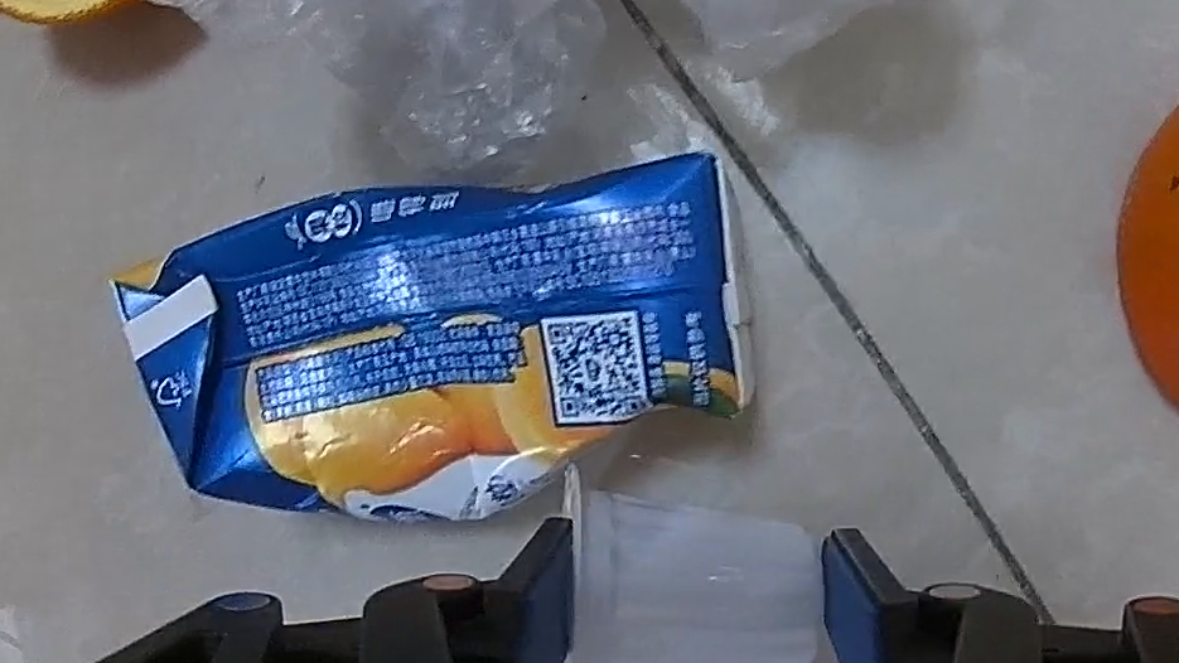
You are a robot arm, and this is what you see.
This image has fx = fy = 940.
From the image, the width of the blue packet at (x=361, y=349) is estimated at 5.9 cm.
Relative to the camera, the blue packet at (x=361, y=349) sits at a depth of 15.5 cm.
